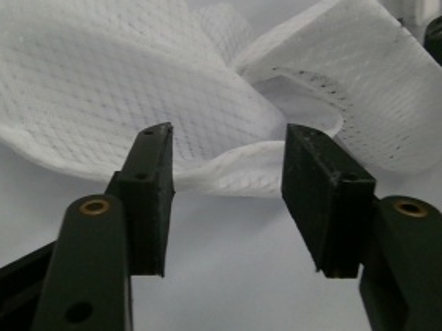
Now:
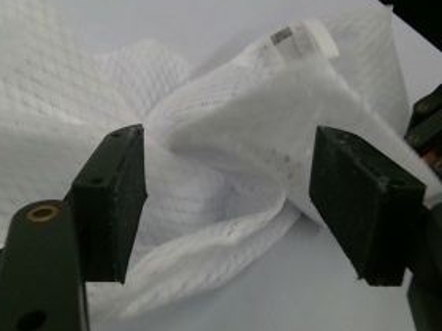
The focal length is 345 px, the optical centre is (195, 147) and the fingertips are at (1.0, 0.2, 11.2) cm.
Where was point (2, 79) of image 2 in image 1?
[117, 15]
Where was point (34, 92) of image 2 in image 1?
[139, 29]
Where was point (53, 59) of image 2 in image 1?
[157, 5]
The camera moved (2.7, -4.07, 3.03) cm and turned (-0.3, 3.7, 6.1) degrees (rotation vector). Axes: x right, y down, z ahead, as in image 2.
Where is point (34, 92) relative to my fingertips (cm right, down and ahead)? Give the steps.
Match in image 1: (139, 29)
Lens distortion: small
With the camera's turn undone = (139, 29) rotated by (0.3, -3.7, -6.1) degrees = (103, 33)
Disparity in x = 103 − 34 = 69 px
Pixels from centre = 103 − 195 = -92 px
Depth = (focal length × move right − pixels from centre × move ahead) / disparity = (345 × 2.7 − (-92) × 3.03) / 69 = (931.5 − (-278.76)) / 69 = 1210.26 / 69 = 17.5 cm
Right of the camera = (x − centre x) × depth / focal length = (34 − 195) × 17.5 / 345 = -8.2 cm
Down from the camera = (y − centre y) × depth / focal length = (92 − 147) × 17.5 / 345 = -2.8 cm
From the fingertips = (right, down, depth) − fingertips = (-8.2, -2.8, 17.5) − (1.0, 0.2, 11.2) = (-9.2, -3.0, 6.3) cm
Between the fingers? no
